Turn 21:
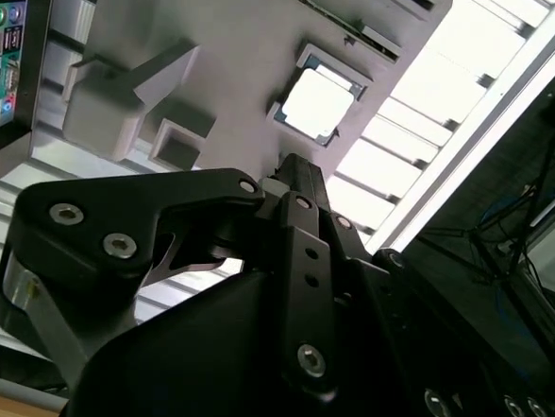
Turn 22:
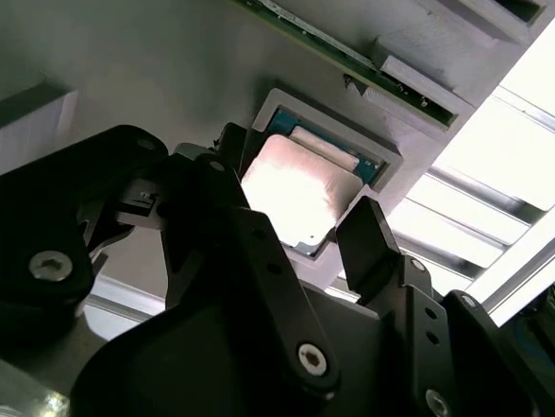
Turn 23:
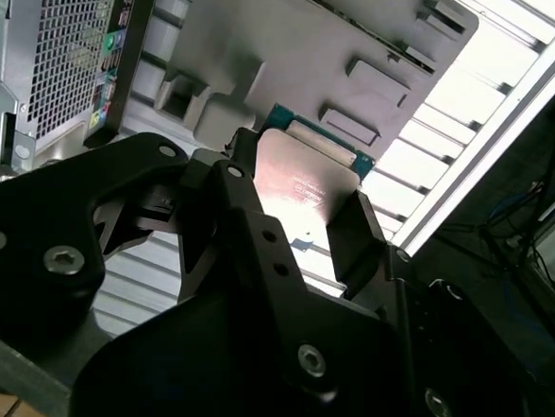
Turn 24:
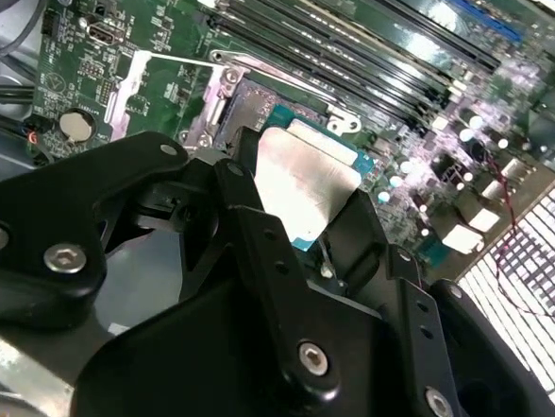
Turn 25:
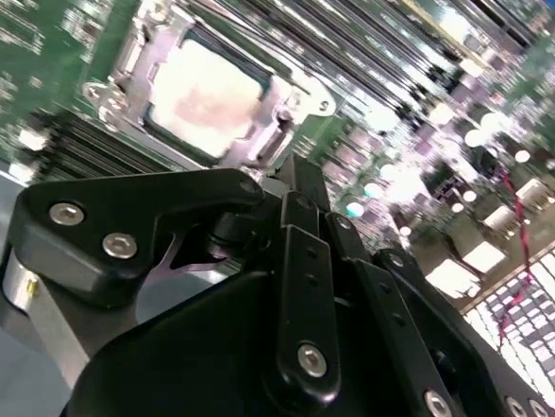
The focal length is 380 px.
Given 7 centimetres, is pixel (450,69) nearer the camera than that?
no

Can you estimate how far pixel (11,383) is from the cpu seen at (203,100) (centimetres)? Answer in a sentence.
distance from the cpu seen at (203,100) to pixel (11,383) is roughly 13.2 centimetres

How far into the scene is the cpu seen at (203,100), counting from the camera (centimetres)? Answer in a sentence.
The camera sees the cpu seen at (203,100) at a depth of 16.8 centimetres.

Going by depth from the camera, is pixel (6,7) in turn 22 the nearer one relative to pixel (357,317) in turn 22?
no

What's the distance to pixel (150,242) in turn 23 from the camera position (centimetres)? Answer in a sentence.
Pixel (150,242) in turn 23 is at a depth of 44.8 centimetres.

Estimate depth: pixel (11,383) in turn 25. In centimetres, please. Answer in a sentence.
Along the camera's viewing axis, pixel (11,383) in turn 25 is 13.2 centimetres out.

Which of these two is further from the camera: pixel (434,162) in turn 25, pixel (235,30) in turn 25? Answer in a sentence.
As for pixel (434,162) in turn 25 and pixel (235,30) in turn 25, the farther away is pixel (434,162) in turn 25.

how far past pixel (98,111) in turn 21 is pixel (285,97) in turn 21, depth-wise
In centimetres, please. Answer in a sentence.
Taking pixel (98,111) in turn 21 as the reference, pixel (285,97) in turn 21 is farther away by 12.5 centimetres.

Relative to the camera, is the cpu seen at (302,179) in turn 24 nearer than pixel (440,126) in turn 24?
yes

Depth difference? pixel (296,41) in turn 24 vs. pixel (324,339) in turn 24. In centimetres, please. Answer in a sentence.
The range offset of pixel (296,41) in turn 24 beyond pixel (324,339) in turn 24 is 14.4 centimetres.

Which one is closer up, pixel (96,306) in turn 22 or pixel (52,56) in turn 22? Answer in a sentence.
Looking at pixel (96,306) in turn 22 and pixel (52,56) in turn 22, the camera sits closer to pixel (52,56) in turn 22.

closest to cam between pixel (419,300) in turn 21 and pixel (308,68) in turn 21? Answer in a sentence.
Of pixel (419,300) in turn 21 and pixel (308,68) in turn 21, the camera is closer to pixel (419,300) in turn 21.

